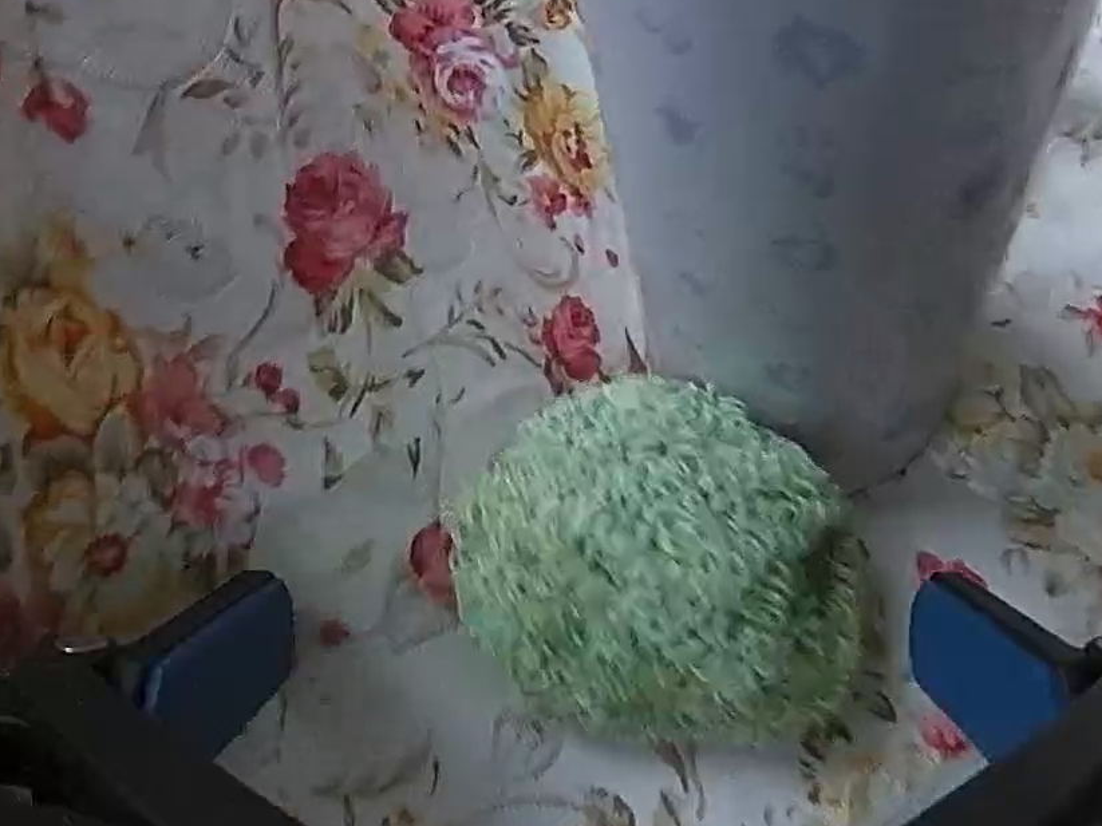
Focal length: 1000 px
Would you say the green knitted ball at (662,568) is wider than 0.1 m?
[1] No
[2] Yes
1
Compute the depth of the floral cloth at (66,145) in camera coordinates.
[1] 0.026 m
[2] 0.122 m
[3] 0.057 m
2
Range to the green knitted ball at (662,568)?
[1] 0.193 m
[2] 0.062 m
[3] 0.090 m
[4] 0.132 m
4
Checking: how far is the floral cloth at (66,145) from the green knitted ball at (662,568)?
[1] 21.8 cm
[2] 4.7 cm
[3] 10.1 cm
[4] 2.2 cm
3
